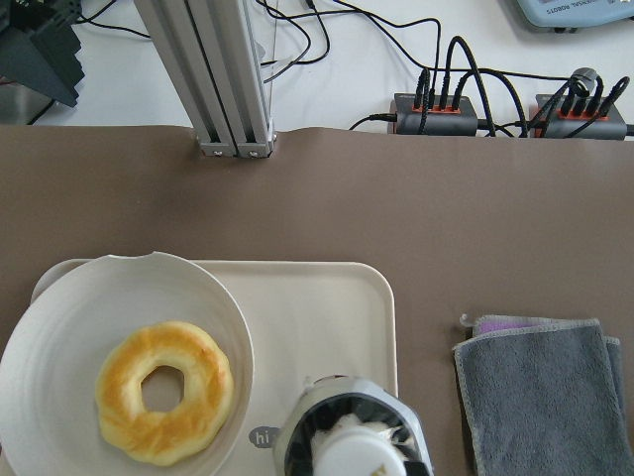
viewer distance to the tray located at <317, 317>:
39.2 cm
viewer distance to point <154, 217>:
42.0 cm
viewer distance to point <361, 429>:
17.8 cm
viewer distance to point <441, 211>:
42.1 cm
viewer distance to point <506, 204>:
42.3 cm
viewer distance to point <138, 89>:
58.5 cm
